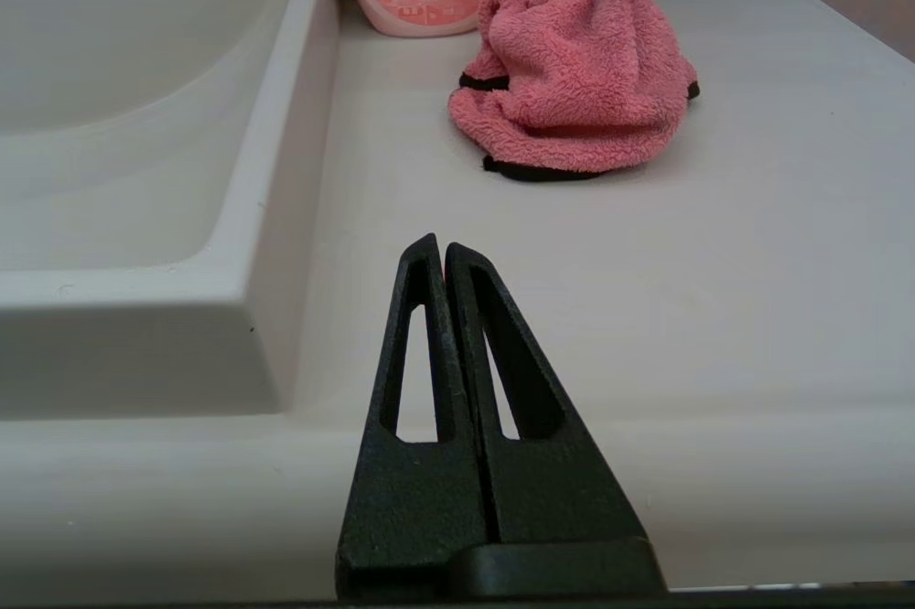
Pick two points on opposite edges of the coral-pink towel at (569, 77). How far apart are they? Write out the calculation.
Physical size ~ 12.1 cm
Endpoints: (470, 141), (664, 16)
Size in the image = sqrt((664 - 470)**2 + (141 - 16)**2) = 231 px
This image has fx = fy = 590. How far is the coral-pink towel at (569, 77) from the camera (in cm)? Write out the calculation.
Distance from the camera = focal length * physical size / size in the image = 590 * 12.1 / 231 = 30.9 cm
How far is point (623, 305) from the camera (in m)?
0.243
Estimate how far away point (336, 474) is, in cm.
19.1
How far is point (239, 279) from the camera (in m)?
0.186
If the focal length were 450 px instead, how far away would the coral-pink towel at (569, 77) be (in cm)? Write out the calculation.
Distance from the camera = focal length * physical size / size in the image = 450 * 12.1 / 231 = 23.6 cm
